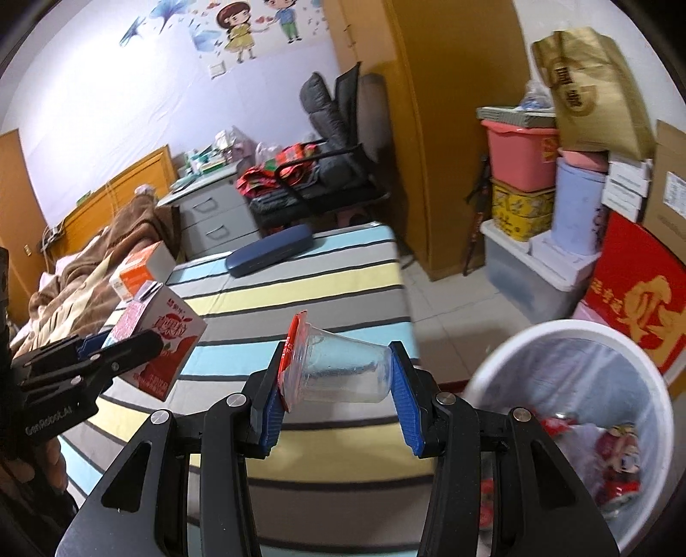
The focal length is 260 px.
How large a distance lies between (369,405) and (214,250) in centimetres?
109.2

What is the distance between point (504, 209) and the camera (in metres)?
0.709

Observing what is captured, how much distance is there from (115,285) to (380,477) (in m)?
0.566

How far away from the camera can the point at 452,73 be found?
53.3 cm

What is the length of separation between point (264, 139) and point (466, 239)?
1.146 metres

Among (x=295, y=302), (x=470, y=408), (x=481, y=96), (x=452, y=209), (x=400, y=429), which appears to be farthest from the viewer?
(x=452, y=209)

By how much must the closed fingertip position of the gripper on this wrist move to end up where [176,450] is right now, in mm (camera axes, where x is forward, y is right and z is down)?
(-72, -49, 13)

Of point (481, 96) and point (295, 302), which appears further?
point (481, 96)

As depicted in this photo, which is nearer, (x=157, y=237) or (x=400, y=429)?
(x=400, y=429)

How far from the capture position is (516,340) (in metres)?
0.183

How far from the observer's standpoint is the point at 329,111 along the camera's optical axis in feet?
2.248

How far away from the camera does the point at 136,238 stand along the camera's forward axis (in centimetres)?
81.1

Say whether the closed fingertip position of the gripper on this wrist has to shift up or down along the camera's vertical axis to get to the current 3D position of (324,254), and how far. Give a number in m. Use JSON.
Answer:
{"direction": "up", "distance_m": 0.079}

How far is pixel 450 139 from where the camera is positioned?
0.668 metres

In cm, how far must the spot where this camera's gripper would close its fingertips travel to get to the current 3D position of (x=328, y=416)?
9.4

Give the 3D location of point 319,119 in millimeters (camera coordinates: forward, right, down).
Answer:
(771, -55, -558)

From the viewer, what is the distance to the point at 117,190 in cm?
110.7

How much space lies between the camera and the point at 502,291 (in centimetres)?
85.7

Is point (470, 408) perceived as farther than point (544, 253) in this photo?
No

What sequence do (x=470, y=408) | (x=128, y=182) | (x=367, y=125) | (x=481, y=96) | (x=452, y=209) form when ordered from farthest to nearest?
1. (x=128, y=182)
2. (x=367, y=125)
3. (x=452, y=209)
4. (x=481, y=96)
5. (x=470, y=408)

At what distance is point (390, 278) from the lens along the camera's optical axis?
307mm

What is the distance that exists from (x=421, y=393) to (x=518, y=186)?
813mm

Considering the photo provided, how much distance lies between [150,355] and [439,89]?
857mm

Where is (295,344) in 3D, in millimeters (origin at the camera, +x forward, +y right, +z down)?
(92, -15, 22)

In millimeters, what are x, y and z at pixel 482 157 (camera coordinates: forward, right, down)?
(708, 487, -421)

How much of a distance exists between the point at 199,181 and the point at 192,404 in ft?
3.461

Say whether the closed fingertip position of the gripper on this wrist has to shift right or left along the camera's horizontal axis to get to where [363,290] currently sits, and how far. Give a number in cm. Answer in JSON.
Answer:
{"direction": "right", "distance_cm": 3.0}
